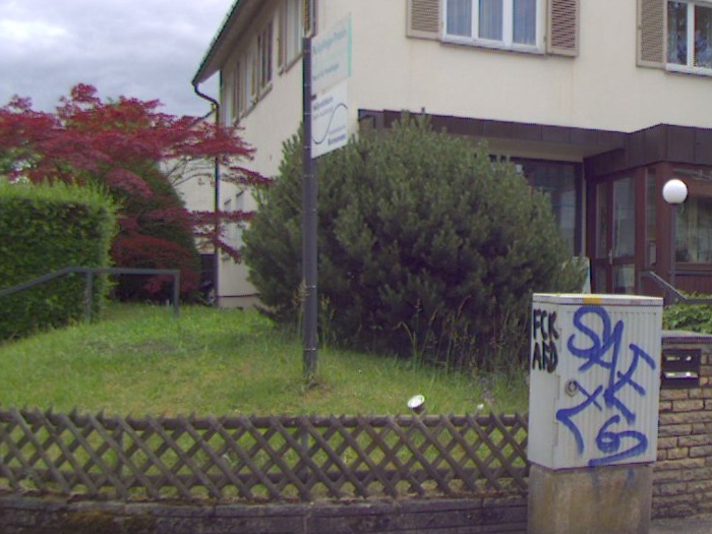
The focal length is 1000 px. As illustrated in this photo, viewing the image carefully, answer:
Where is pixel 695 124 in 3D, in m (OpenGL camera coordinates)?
(5.54, 2.25, -15.84)

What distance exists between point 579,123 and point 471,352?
8.88 m

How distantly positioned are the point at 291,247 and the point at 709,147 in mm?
9571

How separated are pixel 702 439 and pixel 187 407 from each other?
3383mm

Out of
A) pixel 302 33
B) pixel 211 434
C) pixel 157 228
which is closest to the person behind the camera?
pixel 211 434

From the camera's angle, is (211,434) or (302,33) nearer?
(211,434)

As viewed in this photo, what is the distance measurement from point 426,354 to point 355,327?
661 mm

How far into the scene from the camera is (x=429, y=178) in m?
8.40

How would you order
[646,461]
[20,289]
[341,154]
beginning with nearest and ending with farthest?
[646,461] < [341,154] < [20,289]

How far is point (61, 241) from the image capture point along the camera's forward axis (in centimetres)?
1447

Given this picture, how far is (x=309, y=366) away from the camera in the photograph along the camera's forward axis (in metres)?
7.45

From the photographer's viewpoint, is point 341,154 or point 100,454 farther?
point 341,154

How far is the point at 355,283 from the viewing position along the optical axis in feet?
28.9

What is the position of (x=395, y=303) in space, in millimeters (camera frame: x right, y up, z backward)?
(354, -305, -8633)

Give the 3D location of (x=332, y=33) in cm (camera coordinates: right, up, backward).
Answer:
(-14, 147, -668)

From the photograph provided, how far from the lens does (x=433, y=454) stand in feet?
20.8

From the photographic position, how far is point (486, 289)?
27.6ft

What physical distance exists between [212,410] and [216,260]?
74.0 feet

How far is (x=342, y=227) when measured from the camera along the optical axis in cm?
829

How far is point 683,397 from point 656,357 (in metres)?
0.45

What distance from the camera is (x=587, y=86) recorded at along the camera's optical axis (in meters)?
18.3

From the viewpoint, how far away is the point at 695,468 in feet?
21.2

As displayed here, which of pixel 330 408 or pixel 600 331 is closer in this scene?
pixel 600 331
